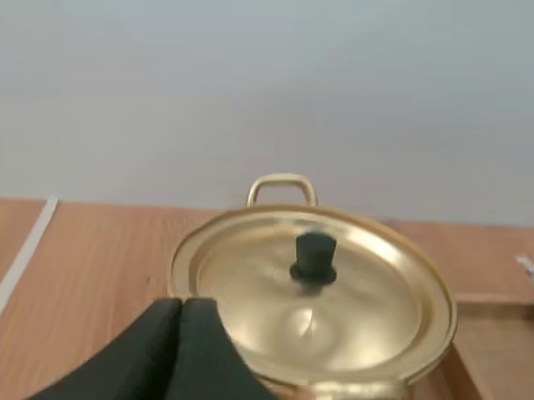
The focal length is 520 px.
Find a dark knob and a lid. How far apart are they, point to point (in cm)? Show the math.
Dark knob: at (312, 267), depth ~ 29.6 cm
Lid: at (327, 297), depth ~ 29.1 cm
Gap across the image ~ 1.7 cm
Depth gap = 29.6 - 29.1 = 0.5 cm
Straight-line distance = sqrt(gap across the image**2 + depth gap**2) = sqrt(1.7**2 + 0.5**2) = 1.8 cm
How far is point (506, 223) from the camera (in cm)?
53.5
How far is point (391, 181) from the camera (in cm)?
50.7
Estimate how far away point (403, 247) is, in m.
0.348
